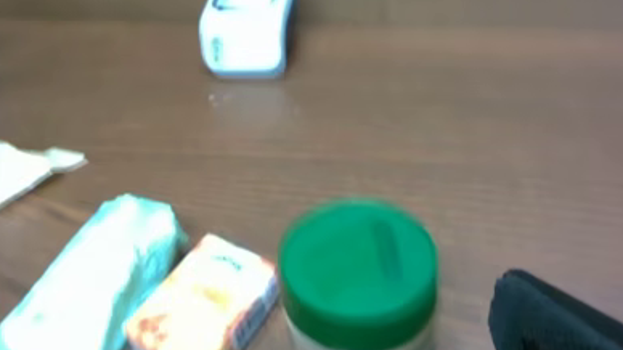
is the gripper right of the jar near [357, 267] Answer: no
Along the gripper's pointing direction, how far is the fingertip plane from the jar near [357, 267] (centimeters)? Answer: 9.1
